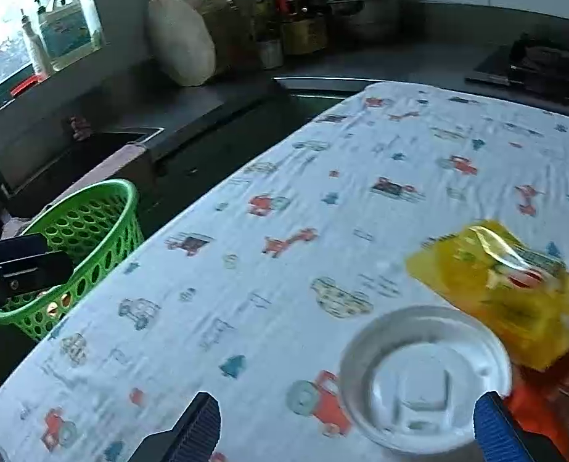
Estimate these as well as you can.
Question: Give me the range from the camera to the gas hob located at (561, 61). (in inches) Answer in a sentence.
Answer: The z-distance from the camera to the gas hob located at (561, 61) is 23.7 in.

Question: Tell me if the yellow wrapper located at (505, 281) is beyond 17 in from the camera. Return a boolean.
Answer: false

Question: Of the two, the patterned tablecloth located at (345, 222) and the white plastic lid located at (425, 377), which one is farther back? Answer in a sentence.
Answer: When the patterned tablecloth located at (345, 222) and the white plastic lid located at (425, 377) are compared by camera distance, the farther is the patterned tablecloth.

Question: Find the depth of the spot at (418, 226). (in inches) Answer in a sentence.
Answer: The distance between the lens and the spot at (418, 226) is 12.0 in.

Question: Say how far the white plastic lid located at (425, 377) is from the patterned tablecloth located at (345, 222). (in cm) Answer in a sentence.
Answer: The 3D distance between the white plastic lid located at (425, 377) and the patterned tablecloth located at (345, 222) comes to 16.8 cm.

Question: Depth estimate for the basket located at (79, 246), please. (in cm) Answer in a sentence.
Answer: From the lens, the basket located at (79, 246) is about 58.9 cm away.

